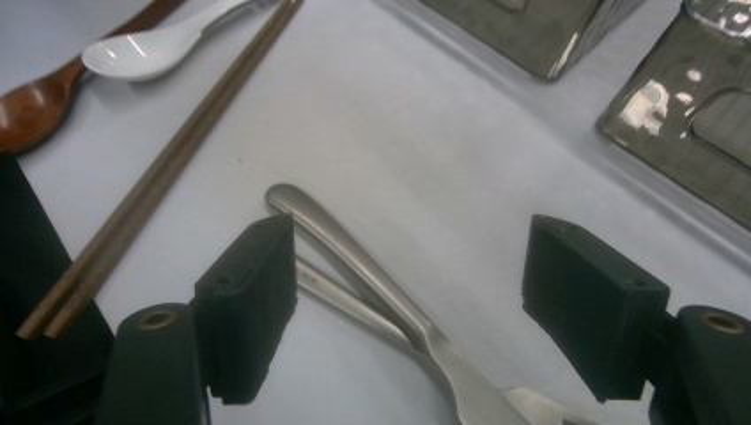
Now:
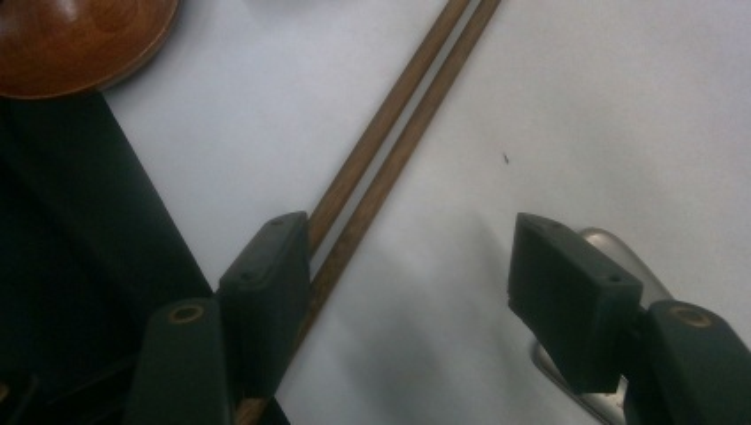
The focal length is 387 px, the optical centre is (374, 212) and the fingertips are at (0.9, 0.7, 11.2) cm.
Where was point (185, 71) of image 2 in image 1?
[67, 144]
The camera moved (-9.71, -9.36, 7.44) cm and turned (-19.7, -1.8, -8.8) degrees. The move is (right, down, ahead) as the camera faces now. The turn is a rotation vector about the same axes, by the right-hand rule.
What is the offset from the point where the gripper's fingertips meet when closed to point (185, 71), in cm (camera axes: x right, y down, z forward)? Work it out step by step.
In image 1: (67, 144)
Lens distortion: small
Corrected for the turn = (67, 144) rotated by (19.7, 1.8, 8.8) degrees = (67, -59)
Shift in y = -59 - 71 = -130 px
Pixels from centre = -59 - 212 = -271 px
Depth = (focal length * move down - pixels from centre * move ahead) / shift = (387 * (-9.36) - (-271) * 7.44) / (-130) = (-3622.32 - (-2016.24)) / (-130) = -1606.08 / (-130) = 12.4 cm
Right of the camera = (x - centre x) * depth / focal length = (185 - 374) * 12.4 / 387 = -6.1 cm
Down from the camera = (y - centre y) * depth / focal length = (71 - 212) * 12.4 / 387 = -4.5 cm
Offset = (right, down, depth) - fingertips = (-6.1, -4.5, 12.4) - (0.9, 0.7, 11.2) = (-7.0, -5.2, 1.2) cm
If I closed now, would that point be between the fingertips? no
